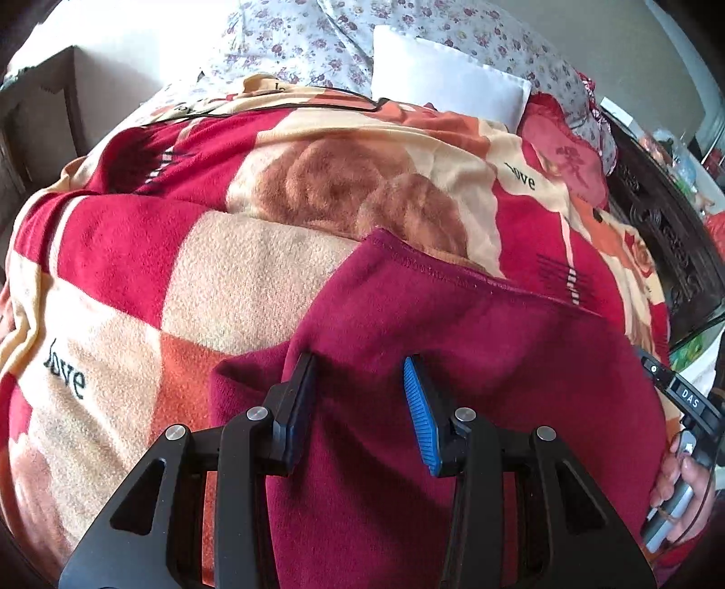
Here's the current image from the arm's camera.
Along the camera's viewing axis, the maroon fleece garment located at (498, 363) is twelve centimetres out.
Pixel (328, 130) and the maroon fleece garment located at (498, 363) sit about twenty centimetres from each other.
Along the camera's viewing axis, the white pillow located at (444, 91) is forty-three centimetres out.
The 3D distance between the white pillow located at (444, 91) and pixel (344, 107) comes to thirty-six centimetres.
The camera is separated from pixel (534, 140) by fifty-three centimetres.
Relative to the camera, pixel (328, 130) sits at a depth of nineteen centimetres.
